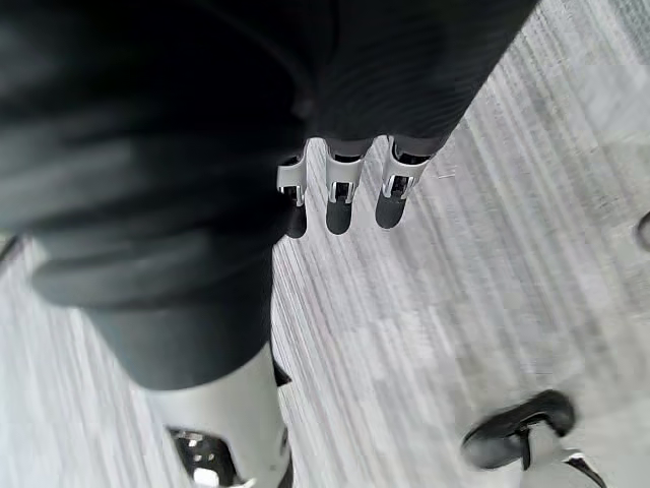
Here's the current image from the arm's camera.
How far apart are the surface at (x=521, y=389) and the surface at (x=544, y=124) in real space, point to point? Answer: Roughly 42.4 centimeters
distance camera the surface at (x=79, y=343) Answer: Roughly 127.7 centimeters
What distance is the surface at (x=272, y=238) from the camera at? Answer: Roughly 6.1 centimeters
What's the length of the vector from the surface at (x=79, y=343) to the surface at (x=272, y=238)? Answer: Roughly 160.2 centimeters
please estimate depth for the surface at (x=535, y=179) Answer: Roughly 48.2 centimeters
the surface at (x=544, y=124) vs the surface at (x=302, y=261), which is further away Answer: The surface at (x=302, y=261)
